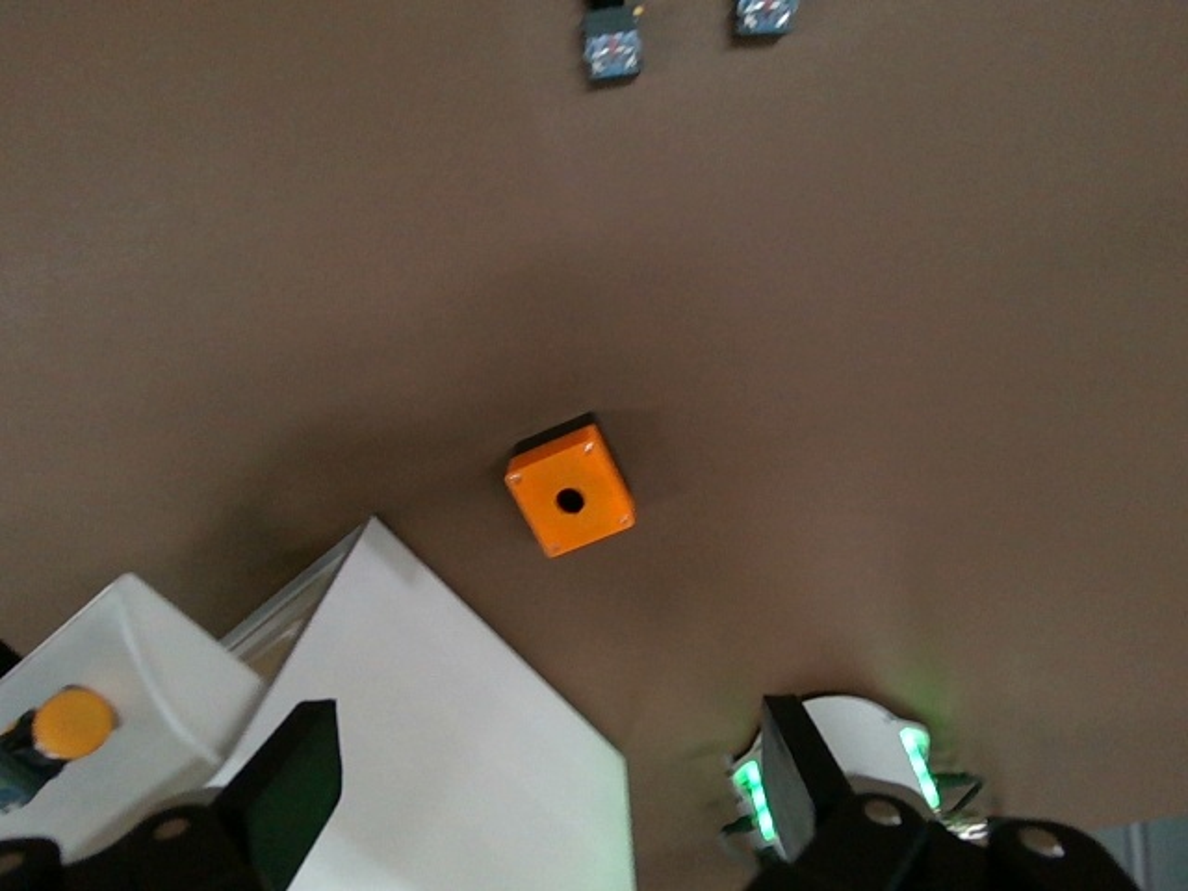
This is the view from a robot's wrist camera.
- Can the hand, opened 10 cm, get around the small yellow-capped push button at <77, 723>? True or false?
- true
